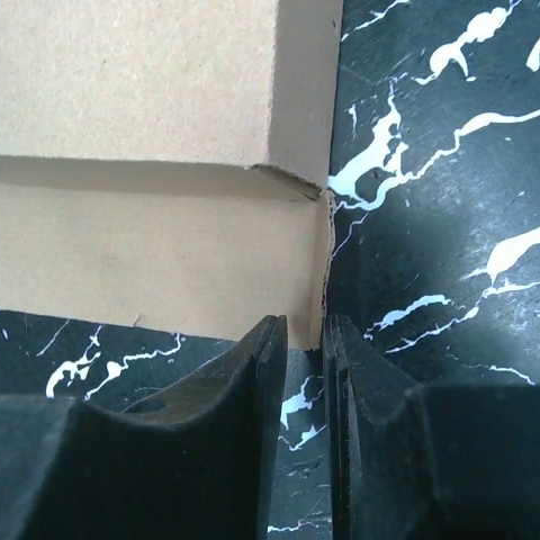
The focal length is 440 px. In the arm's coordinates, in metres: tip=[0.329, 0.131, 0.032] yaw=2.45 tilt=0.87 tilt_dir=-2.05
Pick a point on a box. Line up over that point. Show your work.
Box: pixel (149, 135)
Going straight down, the gripper lands at: (313, 317)
Error right in the image ~ -0.028 m
Error up in the image ~ 0.053 m
Image right, in the arm's axes = (cos(yaw), sin(yaw)) = (cos(2.45), sin(2.45)) = (-0.770, 0.638)
Image up, in the arm's axes = (-sin(yaw), cos(yaw)) = (-0.638, -0.770)
Move = error right * image right + error up * image up = -0.028 * (-0.770, 0.638) + 0.053 * (-0.638, -0.770) = (-0.012, -0.059) m
New position = tip + move = (0.329, 0.131) + (-0.012, -0.059) = (0.317, 0.072) m
Distance to move = sqrt((-0.012)**2 + (-0.059)**2) = 0.060 m
Lined up before moving (within 0.02 m)? 0.060 >= 0.02, so no
